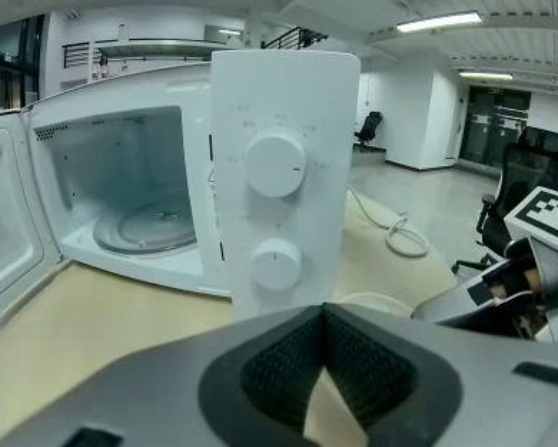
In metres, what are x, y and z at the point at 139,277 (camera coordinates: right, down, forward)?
(-0.191, 0.075, 0.279)

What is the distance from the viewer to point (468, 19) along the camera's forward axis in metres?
1.240

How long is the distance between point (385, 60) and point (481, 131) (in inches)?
127.45

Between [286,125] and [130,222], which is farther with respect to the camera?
[130,222]

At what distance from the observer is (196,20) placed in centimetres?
308.2

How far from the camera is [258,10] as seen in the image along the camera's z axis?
240.3 cm

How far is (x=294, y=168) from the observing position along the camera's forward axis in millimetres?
123

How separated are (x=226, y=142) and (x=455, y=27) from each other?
4.240 metres

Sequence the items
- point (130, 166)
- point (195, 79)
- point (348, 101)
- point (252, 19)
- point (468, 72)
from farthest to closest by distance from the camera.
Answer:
point (468, 72)
point (252, 19)
point (130, 166)
point (195, 79)
point (348, 101)

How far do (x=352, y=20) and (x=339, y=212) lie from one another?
4461 mm

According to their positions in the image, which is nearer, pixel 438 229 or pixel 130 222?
pixel 130 222

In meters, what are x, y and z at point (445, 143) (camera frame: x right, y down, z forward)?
(4.072, -1.919, 4.106)

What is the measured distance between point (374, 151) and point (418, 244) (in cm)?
506.6

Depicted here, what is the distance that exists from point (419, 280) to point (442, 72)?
548.8 centimetres

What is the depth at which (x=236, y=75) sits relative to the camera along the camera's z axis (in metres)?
0.119

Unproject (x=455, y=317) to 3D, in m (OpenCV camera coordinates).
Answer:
(0.139, 0.082, 0.136)

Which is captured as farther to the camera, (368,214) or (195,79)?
(368,214)

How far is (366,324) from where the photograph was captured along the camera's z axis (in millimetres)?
78

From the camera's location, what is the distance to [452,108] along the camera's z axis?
3714mm

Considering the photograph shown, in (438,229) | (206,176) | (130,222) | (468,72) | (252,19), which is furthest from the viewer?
(468,72)

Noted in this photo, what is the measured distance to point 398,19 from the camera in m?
2.253

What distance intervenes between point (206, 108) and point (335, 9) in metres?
4.042

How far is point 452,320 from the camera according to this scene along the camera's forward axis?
13.8 centimetres
